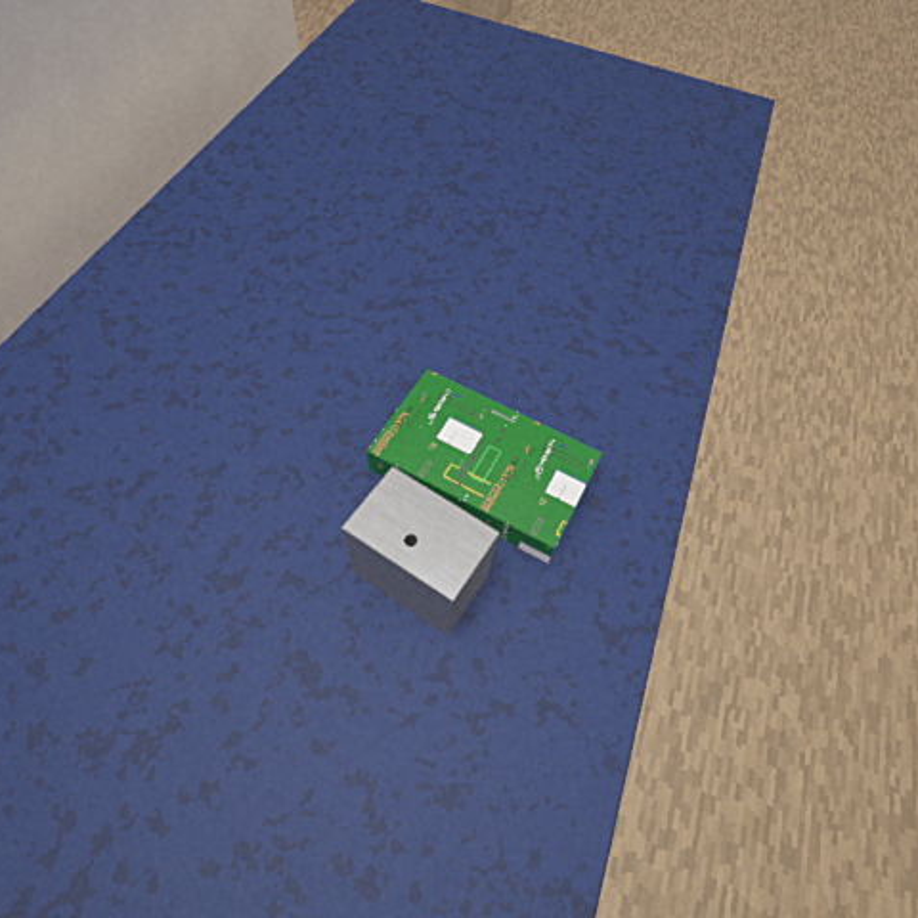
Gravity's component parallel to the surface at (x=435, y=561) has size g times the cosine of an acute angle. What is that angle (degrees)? 90
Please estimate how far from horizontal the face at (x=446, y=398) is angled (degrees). 0
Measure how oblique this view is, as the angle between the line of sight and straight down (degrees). 30
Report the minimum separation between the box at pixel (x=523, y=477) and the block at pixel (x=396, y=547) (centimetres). 2.3
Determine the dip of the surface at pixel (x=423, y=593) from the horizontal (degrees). 89
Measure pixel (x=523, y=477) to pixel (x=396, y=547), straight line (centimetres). 12.0
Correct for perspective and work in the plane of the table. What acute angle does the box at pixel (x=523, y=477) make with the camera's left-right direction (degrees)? 29
